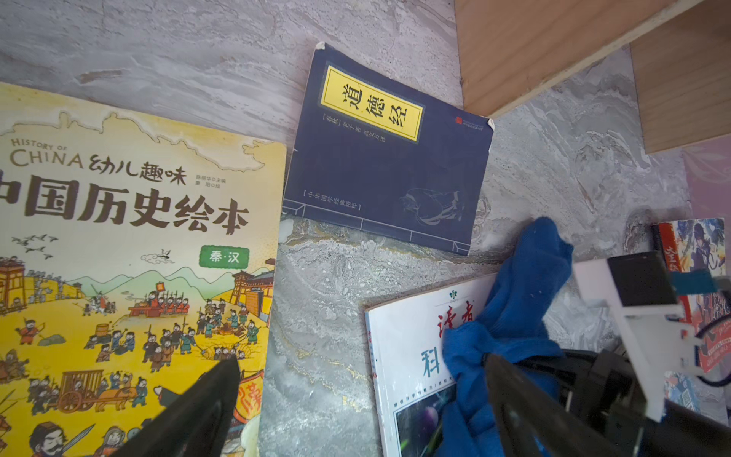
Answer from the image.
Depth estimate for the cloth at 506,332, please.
~0.236 m
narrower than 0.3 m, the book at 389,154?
yes
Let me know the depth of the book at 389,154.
~0.229 m
